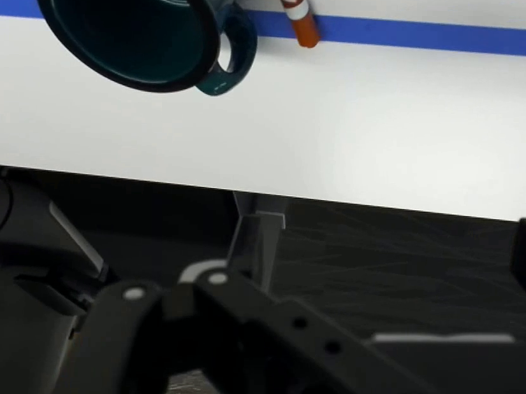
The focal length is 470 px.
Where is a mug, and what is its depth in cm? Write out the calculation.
Location: (139, 9)
Opposite edges: (47, 22), (251, 22)
Size in the image = 251 - 47 = 204 px
Real size ≈ 12.5 cm
Depth = focal length × real size / size in the image = 470 × 12.5 / 204 = 28.8 cm
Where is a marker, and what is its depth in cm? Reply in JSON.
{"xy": [310, 36], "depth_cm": 35.0}
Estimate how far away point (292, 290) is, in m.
2.725
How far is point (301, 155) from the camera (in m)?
0.482
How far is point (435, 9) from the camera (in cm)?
32.2
